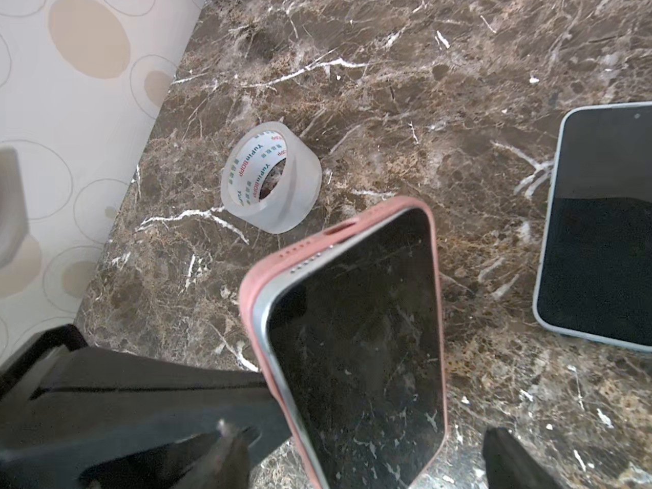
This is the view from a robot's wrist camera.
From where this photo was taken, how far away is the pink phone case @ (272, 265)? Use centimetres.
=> Its depth is about 9.9cm.
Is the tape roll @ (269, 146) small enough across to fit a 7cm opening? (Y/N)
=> N
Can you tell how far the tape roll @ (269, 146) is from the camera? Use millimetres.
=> I'd estimate 370mm.
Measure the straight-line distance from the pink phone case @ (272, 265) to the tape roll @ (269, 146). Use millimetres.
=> ~302mm
